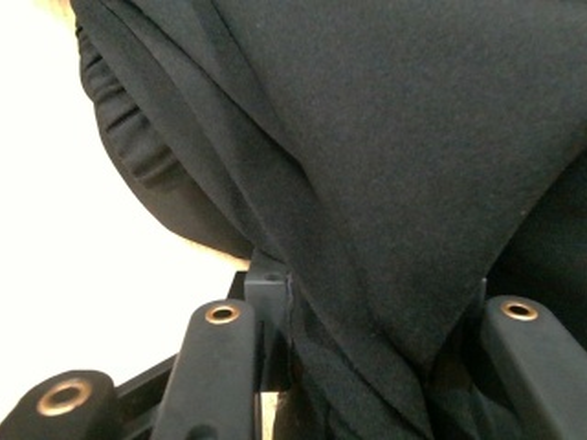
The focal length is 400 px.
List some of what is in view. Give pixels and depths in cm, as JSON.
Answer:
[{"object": "dark cloth", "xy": [404, 184], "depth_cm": 7.4}]

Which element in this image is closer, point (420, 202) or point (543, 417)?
point (543, 417)

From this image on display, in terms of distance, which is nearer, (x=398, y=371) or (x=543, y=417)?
(x=543, y=417)

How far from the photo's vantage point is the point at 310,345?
3.26 inches

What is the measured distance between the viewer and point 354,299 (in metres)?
0.081

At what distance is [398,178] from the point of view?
0.075 meters

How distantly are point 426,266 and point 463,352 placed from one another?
2.1 centimetres

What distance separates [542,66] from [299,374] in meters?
0.074

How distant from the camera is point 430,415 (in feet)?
0.249

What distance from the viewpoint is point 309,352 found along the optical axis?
8.2 cm

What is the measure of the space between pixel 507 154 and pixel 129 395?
75 mm

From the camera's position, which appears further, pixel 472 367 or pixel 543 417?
pixel 472 367

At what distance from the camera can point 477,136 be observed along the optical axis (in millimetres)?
69

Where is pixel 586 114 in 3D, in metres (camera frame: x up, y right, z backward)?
(0.018, 0.049, -0.064)

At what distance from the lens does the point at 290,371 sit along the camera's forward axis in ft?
0.277

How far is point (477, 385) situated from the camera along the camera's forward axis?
73 millimetres

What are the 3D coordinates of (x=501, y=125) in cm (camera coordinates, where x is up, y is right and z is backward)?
(1.7, 3.7, -6.8)
